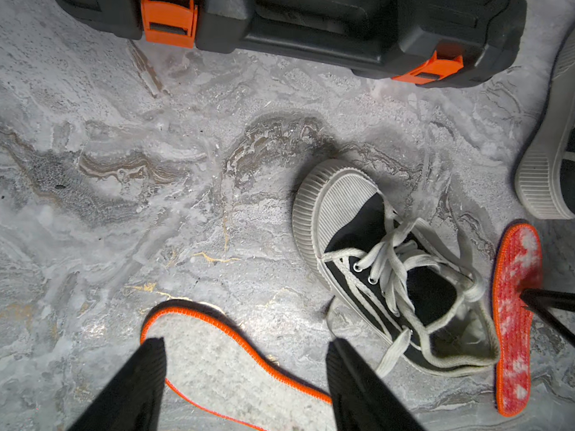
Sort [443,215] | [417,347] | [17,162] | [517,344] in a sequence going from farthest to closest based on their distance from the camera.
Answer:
1. [517,344]
2. [443,215]
3. [417,347]
4. [17,162]

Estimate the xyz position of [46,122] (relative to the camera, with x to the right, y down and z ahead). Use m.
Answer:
(-0.189, -0.068, 0.193)

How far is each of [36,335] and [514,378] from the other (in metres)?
0.55

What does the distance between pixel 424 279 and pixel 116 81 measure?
11.47 inches

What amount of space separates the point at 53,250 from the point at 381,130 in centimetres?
32.4

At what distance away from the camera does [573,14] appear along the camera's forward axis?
0.39m

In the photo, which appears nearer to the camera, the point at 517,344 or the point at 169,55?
the point at 169,55

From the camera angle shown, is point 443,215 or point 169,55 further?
point 443,215

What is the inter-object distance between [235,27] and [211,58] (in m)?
0.06

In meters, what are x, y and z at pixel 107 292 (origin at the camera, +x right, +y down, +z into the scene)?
(-0.156, 0.062, 0.229)

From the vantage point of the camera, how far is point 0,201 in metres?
0.19

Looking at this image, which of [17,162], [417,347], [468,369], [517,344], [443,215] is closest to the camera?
[17,162]

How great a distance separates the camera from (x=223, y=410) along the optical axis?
0.29 m

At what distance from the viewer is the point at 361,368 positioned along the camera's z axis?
0.08 metres

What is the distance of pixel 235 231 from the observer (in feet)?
0.87

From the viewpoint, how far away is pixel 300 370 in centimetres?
31.4

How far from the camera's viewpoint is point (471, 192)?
1.205 ft

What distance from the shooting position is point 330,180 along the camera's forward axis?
0.25 metres

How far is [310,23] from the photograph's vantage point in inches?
9.39

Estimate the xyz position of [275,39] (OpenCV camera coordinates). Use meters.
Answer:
(-0.010, -0.123, 0.203)

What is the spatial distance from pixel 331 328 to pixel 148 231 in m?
0.21

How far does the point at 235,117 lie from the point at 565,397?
1.983 ft

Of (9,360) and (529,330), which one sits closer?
(9,360)
